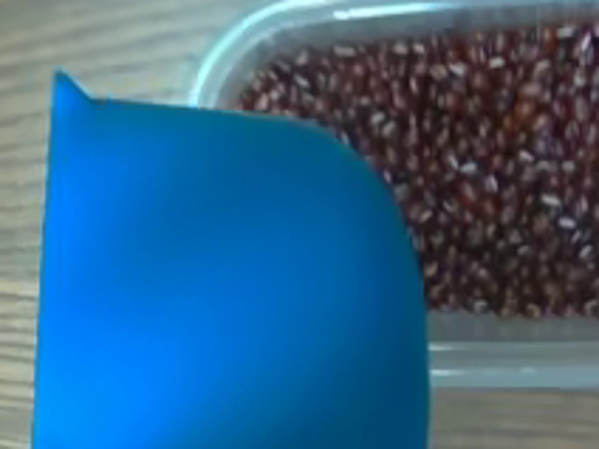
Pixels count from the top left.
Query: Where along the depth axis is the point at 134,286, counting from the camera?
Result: I'd estimate 4.0 inches.
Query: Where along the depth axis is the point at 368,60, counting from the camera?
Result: I'd estimate 12.5 inches.
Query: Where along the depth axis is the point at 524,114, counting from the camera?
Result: I'd estimate 12.4 inches.
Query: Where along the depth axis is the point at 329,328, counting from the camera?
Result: I'd estimate 4.3 inches.
